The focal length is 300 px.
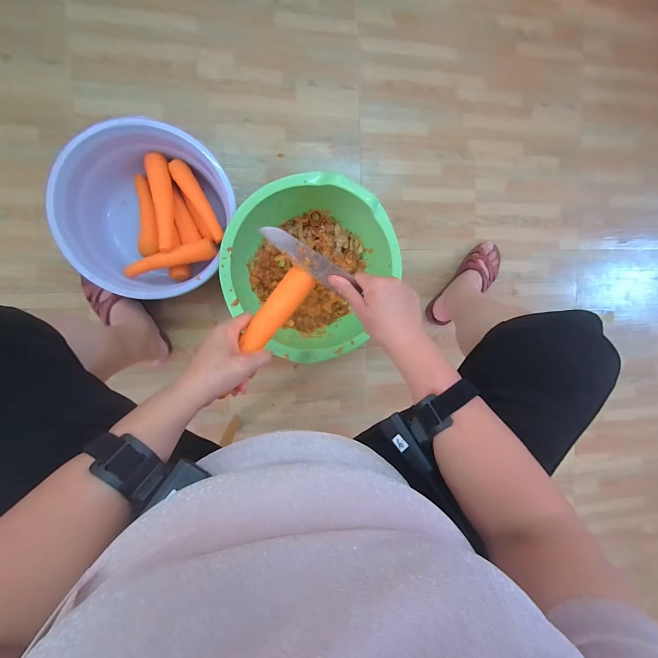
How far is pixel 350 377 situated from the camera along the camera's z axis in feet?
2.38

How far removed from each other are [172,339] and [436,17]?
0.98 metres

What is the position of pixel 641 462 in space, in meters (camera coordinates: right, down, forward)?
(0.921, 0.394, 0.892)

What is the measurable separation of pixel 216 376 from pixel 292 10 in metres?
0.82

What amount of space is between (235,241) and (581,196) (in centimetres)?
87.0

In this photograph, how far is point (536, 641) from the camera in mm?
140

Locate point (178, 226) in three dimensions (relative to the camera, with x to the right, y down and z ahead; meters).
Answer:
(-0.302, -0.205, 0.607)

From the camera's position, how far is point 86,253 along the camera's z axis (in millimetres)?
541

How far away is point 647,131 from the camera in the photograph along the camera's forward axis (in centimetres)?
79.5

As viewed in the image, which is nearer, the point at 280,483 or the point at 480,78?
the point at 280,483

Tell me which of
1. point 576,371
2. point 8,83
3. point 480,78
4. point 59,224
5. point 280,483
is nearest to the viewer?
point 280,483

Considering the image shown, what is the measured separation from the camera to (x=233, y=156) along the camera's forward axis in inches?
25.97

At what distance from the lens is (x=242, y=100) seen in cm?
64.1

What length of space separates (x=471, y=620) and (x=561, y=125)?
107.2 centimetres

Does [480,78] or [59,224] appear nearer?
[59,224]

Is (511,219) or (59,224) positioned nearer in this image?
(59,224)

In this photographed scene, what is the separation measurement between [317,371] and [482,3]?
995 mm

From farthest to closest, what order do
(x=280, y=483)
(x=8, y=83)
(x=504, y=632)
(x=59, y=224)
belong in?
1. (x=8, y=83)
2. (x=59, y=224)
3. (x=280, y=483)
4. (x=504, y=632)

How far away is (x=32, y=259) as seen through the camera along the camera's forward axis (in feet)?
2.00

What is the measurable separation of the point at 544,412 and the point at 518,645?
0.885ft

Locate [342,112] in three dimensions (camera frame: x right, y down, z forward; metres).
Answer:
(0.031, -0.491, 0.688)

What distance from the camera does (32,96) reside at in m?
0.62

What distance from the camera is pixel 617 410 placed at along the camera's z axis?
2.846 ft
